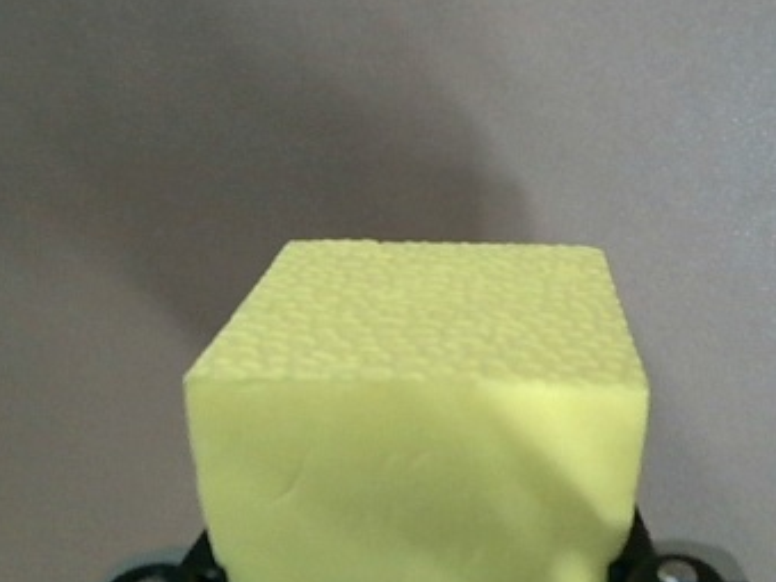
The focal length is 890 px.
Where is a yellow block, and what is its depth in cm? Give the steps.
Pixel: (421, 414)
Opposite edges: (199, 477), (637, 477)
Span in the image = 637 - 199 = 438 px
True span ≈ 5.8 cm
Distance = focal length × true span / span in the image = 890 × 5.8 / 438 = 11.8 cm
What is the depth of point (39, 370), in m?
0.229
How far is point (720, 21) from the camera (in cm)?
20.8
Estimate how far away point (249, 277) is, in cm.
22.2
